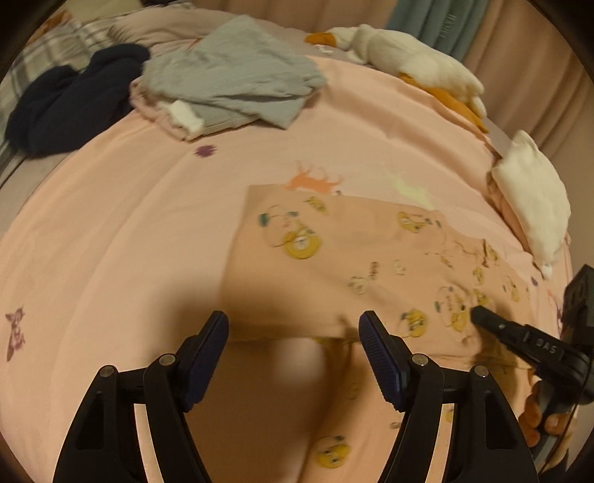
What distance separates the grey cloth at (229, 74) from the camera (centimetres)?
23.8 cm
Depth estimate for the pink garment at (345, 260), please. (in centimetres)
18.2 cm
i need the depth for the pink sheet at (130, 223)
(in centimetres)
15.7 cm
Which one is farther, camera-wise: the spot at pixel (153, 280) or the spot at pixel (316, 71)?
The spot at pixel (316, 71)
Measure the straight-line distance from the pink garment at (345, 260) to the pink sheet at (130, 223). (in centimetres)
18.5 cm
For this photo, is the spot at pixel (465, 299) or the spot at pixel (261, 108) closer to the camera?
The spot at pixel (465, 299)
